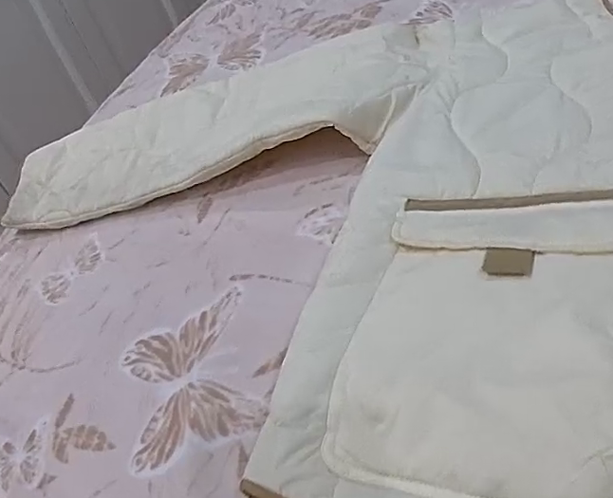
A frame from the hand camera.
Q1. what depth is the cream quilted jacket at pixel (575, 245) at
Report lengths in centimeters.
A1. 30.9cm

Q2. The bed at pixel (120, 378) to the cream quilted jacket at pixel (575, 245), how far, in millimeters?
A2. 309mm

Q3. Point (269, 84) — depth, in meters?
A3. 0.546m

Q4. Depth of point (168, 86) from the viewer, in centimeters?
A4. 68.4cm

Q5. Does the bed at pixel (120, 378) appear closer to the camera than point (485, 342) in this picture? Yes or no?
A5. No

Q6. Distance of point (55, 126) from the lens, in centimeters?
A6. 129.5cm

